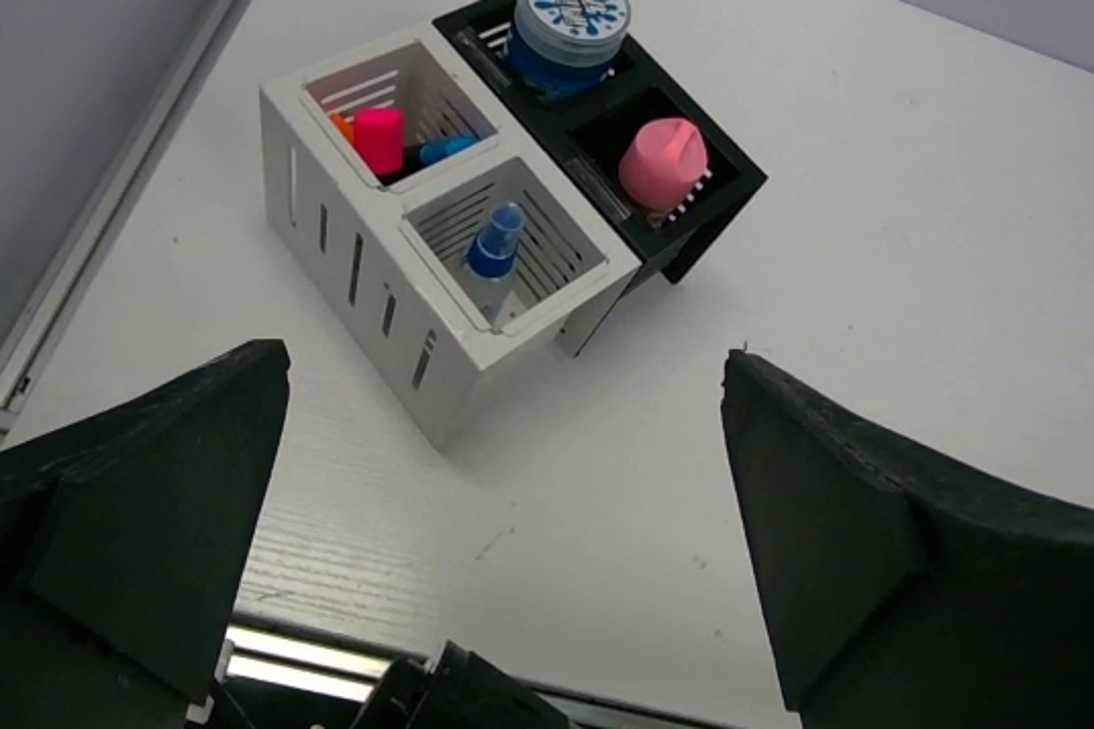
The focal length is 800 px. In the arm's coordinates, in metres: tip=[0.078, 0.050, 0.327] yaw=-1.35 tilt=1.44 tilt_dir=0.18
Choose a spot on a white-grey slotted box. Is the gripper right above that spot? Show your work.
White-grey slotted box: at (380, 250)
Going straight down, the gripper lands at: (358, 615)
Error right in the picture: about -0.016 m (measured in the arm's xy plane; from this camera angle, the point appears right of the landing spot)
Error up in the picture: about 0.145 m
Picture right, in the arm's axes = (cos(yaw), sin(yaw)) = (cos(-1.35), sin(-1.35)) = (0.219, -0.976)
Picture up, in the arm's axes = (-sin(yaw), cos(yaw)) = (0.976, 0.219)
Move = error right * picture right + error up * picture up = -0.016 * (0.219, -0.976) + 0.145 * (0.976, 0.219) = (0.138, 0.047) m
Goal = tip + move = (0.078, 0.050) + (0.138, 0.047) = (0.216, 0.097) m
Distance to move = sqrt(0.138^2 + 0.047^2) = 0.146 m
Lined up (within 0.02 m)? 0.146 >= 0.02, so no
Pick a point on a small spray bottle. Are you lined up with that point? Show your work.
Small spray bottle: at (484, 276)
Going straight down, the gripper lands at: (358, 615)
Error right in the picture: about 0.036 m
Error up in the picture: about 0.142 m
Picture right, in the arm's axes = (cos(yaw), sin(yaw)) = (cos(-1.35), sin(-1.35)) = (0.219, -0.976)
Picture up, in the arm's axes = (-sin(yaw), cos(yaw)) = (0.976, 0.219)
Move = error right * picture right + error up * picture up = 0.036 * (0.219, -0.976) + 0.142 * (0.976, 0.219) = (0.146, -0.004) m
Goal = tip + move = (0.078, 0.050) + (0.146, -0.004) = (0.224, 0.046) m
Distance to move = sqrt(0.146^2 + (-0.004)^2) = 0.146 m
Lined up (within 0.02 m)? 0.146 >= 0.02, so no
